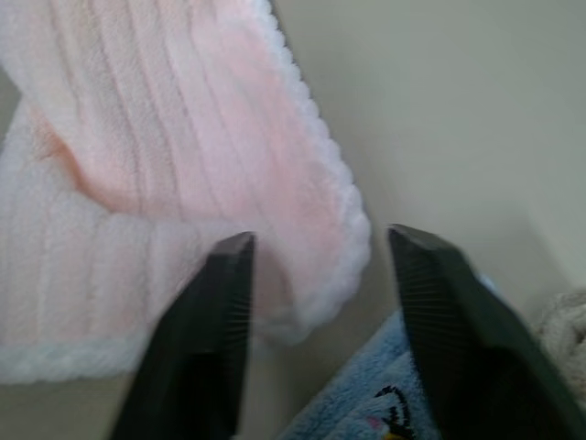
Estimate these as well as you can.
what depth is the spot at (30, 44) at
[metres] Somewhere near 0.121 m.
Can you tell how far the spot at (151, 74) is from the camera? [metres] Close to 0.134 m.
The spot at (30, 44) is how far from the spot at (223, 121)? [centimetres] That's roughly 6.8 cm.
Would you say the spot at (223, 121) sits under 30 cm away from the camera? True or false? True
